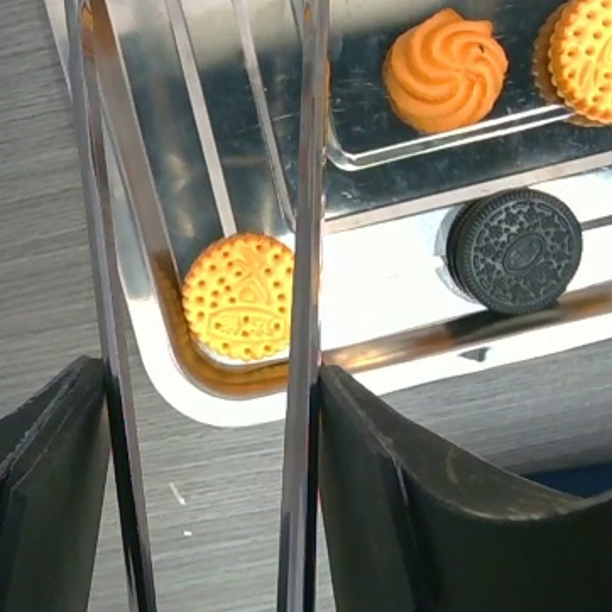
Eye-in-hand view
Would the left arm have the shorter reach to the tray at pixel [195, 48], if arms stood at the photo's left and right edges?
Answer:
Yes.
Panning which way, left or right, would be sensible if you want the orange swirl cookie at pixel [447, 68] centred in the shot?
Answer:
Right.
Using clock directions with 12 straight ahead, is the tray at pixel [195, 48] nearer 3 o'clock or 9 o'clock for someone in front of the camera facing it?
Answer:
3 o'clock.
